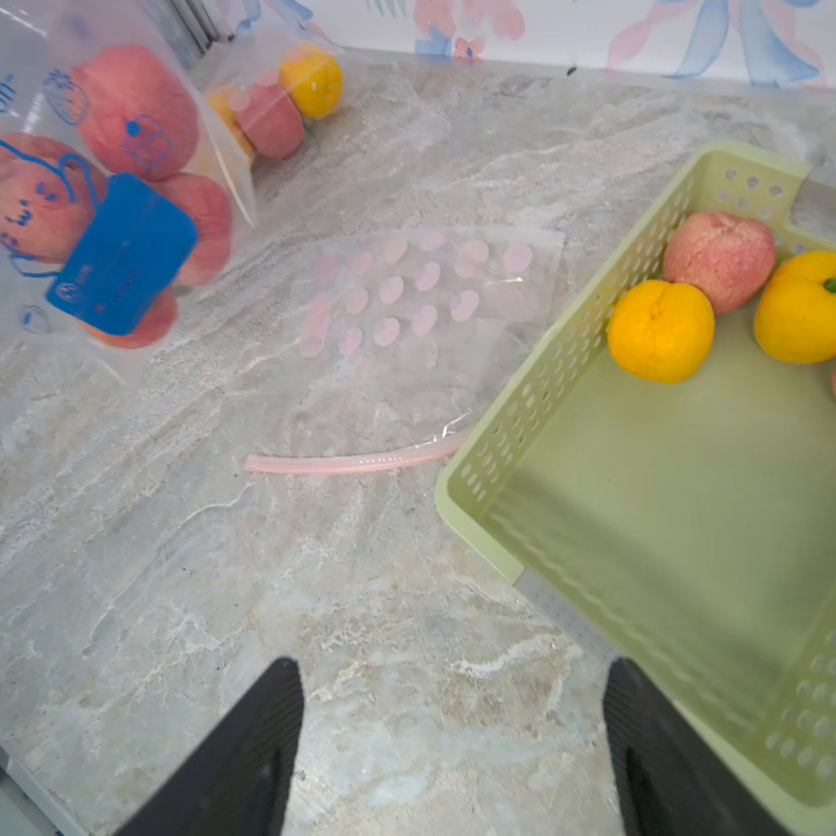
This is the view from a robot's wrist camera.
(1) Is the green basket seen at [549, 391] farther from the left or right edge of the photo?
Solution: left
(2) To blur out the green basket seen at [549, 391] for privacy, which half of the image should I blur, left or right?
Solution: right
